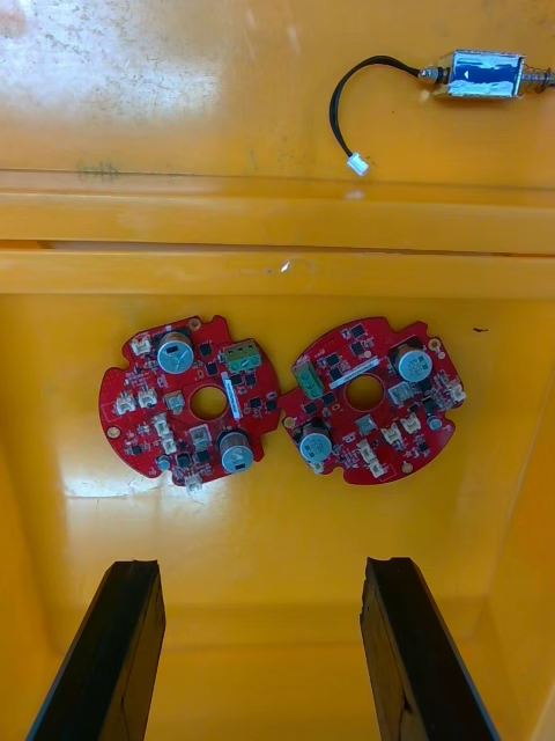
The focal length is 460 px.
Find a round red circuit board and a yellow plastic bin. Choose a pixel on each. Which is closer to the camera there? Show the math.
Round red circuit board: at (411, 420), depth ~ 23.6 cm
Yellow plastic bin: at (260, 222), depth ~ 14.7 cm
Comparison: 14.7 < 23.6
Closer: yellow plastic bin
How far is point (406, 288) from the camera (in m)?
0.16
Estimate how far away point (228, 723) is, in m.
0.28
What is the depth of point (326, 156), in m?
0.20
